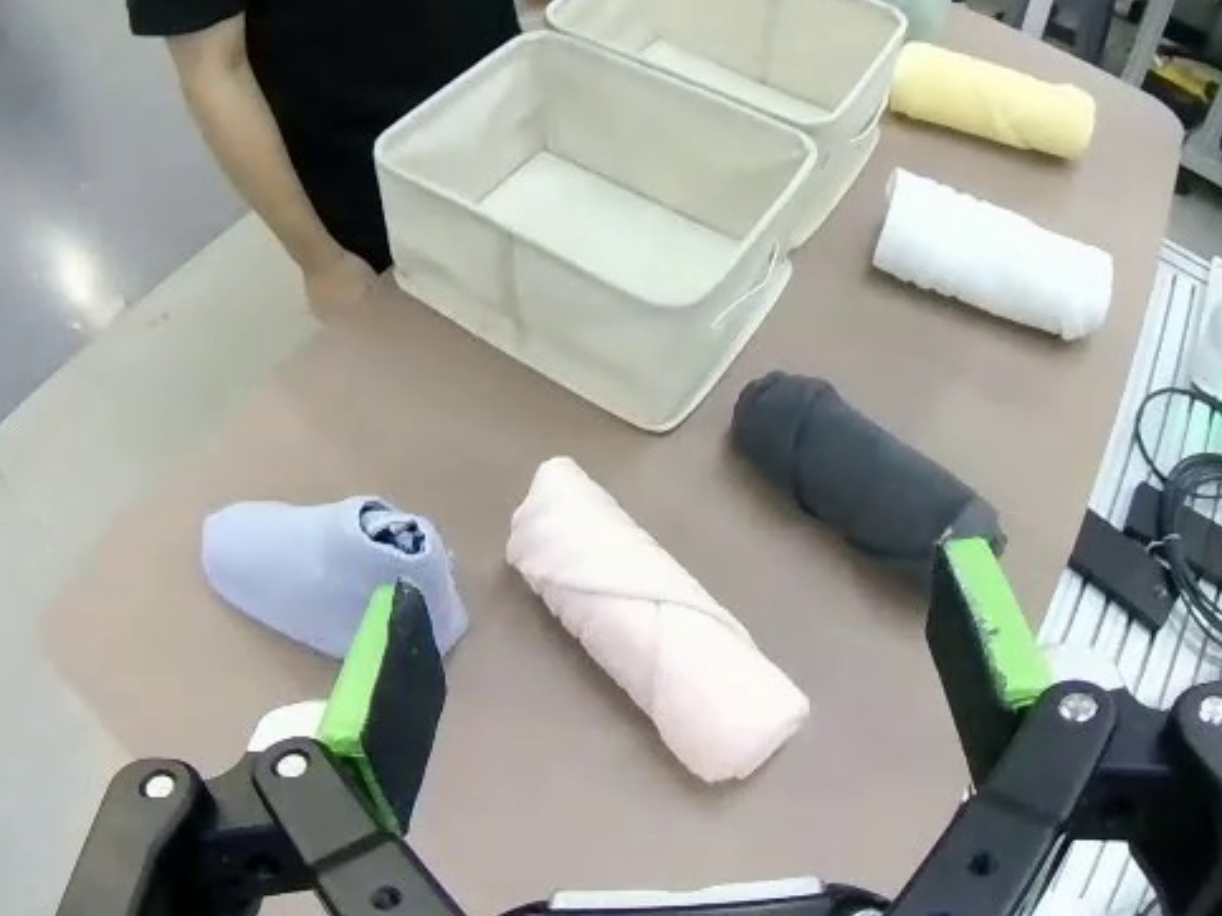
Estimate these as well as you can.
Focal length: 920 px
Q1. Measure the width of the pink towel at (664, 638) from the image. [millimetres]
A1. 74 mm

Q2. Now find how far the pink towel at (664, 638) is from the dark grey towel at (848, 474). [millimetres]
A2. 170 mm

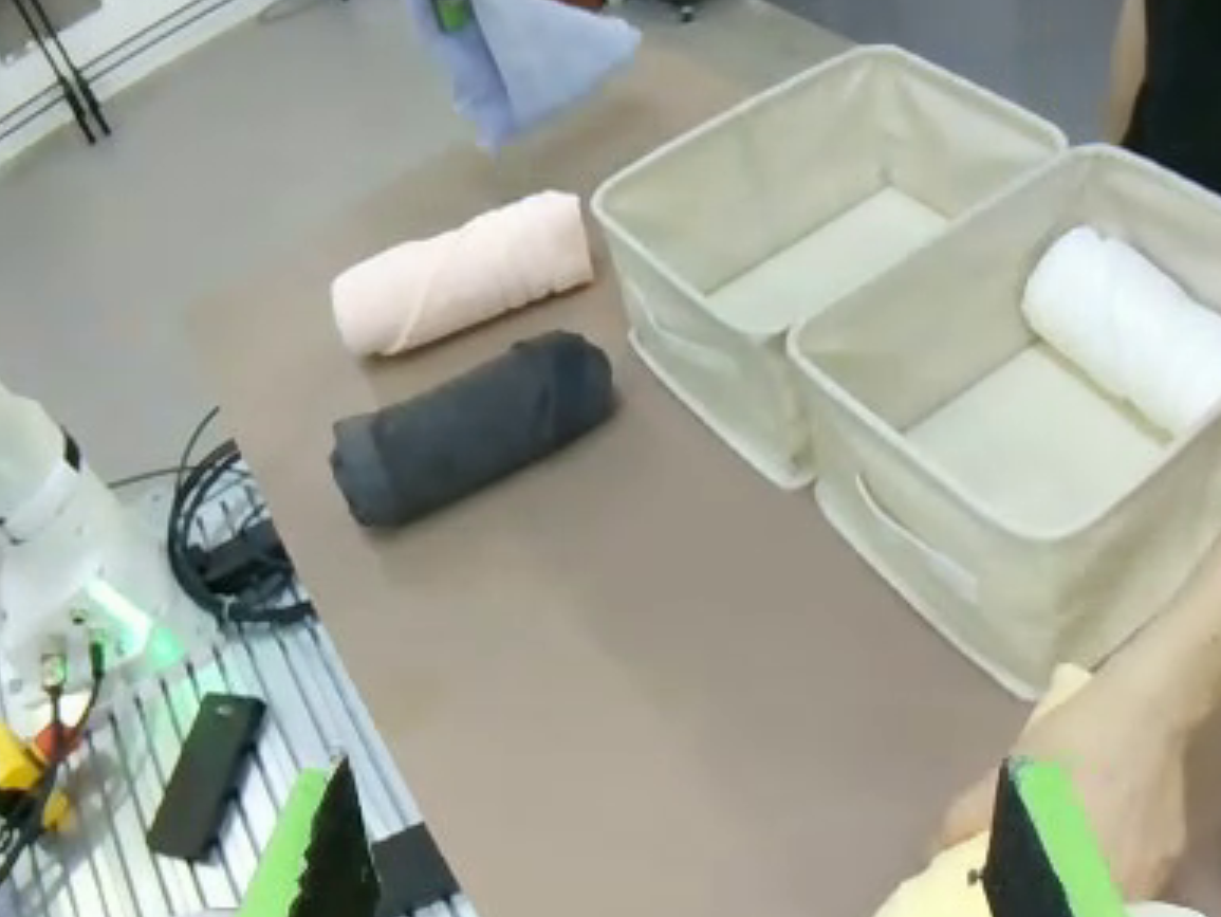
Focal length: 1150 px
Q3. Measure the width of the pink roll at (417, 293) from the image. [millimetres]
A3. 78 mm

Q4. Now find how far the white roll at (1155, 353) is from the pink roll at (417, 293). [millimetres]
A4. 562 mm

